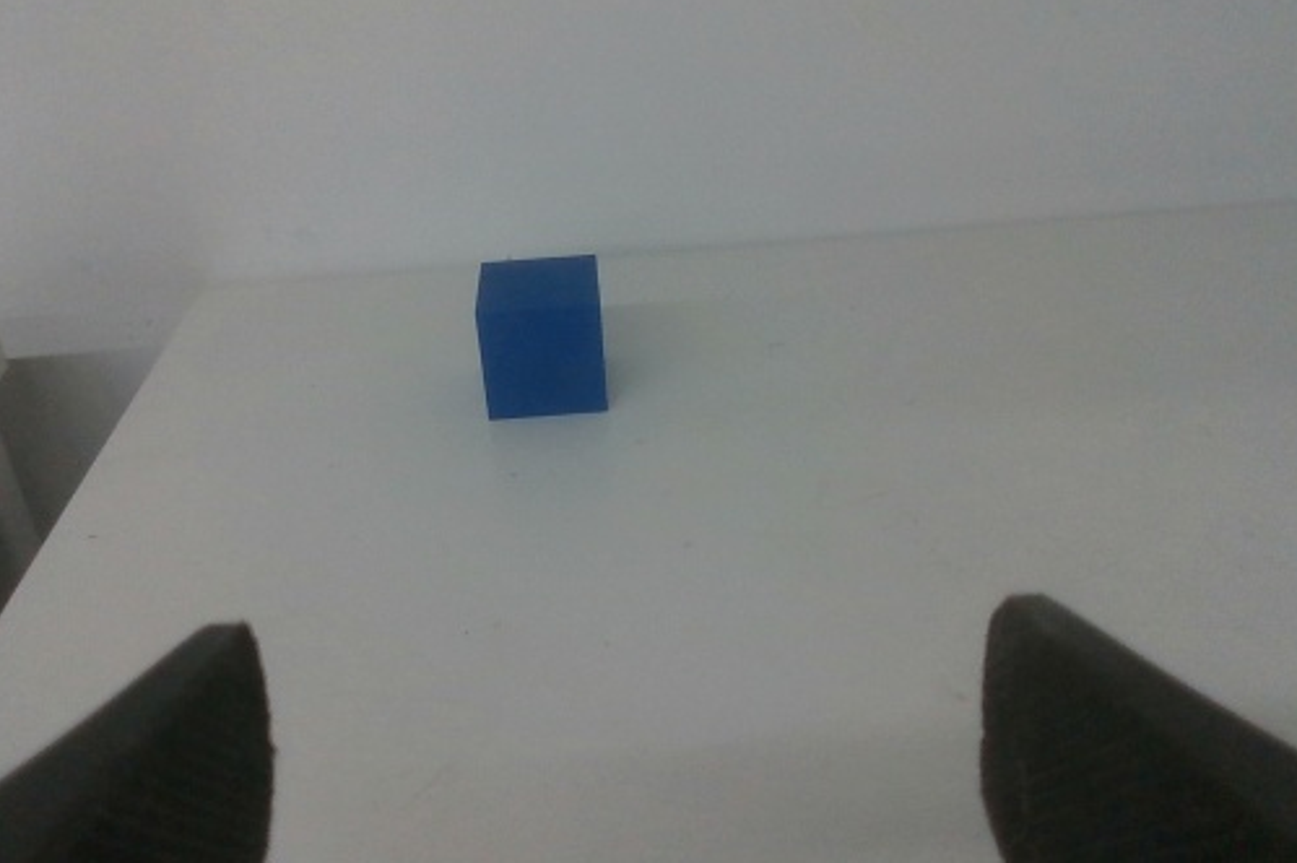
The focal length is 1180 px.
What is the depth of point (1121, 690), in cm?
9.4
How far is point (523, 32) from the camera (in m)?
0.582
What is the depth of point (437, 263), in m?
0.642
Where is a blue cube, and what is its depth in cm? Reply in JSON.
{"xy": [544, 334], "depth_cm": 47.2}
